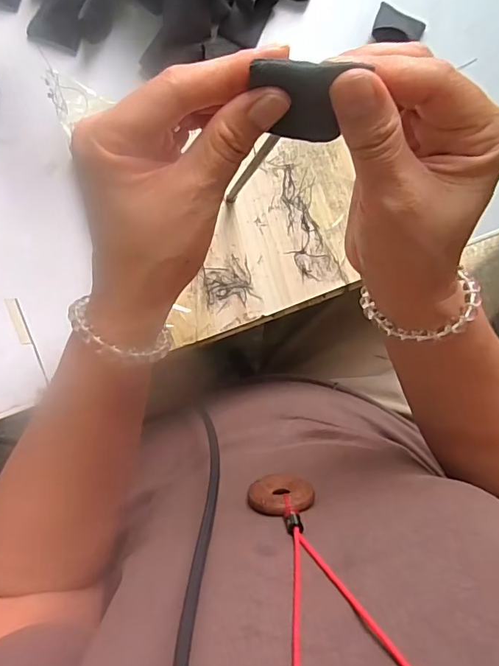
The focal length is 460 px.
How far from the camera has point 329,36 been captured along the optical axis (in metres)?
0.404

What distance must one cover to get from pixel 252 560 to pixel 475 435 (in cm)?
17.0

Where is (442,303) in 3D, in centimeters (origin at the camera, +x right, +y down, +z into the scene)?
(9.4, -1.6, 23.6)

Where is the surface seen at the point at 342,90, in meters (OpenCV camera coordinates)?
(0.034, -0.089, 0.167)

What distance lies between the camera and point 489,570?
21.9cm

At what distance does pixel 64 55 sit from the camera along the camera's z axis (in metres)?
0.370

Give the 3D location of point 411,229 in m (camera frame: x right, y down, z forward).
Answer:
(0.067, -0.044, 0.198)

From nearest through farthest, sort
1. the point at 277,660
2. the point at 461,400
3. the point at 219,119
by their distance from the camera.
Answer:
the point at 219,119 → the point at 277,660 → the point at 461,400

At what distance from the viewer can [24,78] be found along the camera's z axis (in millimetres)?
363

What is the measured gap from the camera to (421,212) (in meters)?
0.194

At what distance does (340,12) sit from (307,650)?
18.44 inches

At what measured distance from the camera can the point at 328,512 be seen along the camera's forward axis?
0.848ft

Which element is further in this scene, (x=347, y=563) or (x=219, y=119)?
(x=347, y=563)

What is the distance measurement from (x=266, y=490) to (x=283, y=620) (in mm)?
76

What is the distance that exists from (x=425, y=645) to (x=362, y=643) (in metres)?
0.024

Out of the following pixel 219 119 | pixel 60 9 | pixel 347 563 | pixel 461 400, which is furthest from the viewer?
pixel 60 9

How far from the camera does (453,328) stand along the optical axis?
24.2 cm

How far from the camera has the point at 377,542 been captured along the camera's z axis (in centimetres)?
23.9

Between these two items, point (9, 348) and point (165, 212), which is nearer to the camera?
point (165, 212)

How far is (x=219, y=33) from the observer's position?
383 mm

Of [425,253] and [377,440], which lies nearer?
[425,253]

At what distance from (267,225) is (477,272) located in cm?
105.1

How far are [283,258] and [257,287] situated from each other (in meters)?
0.033
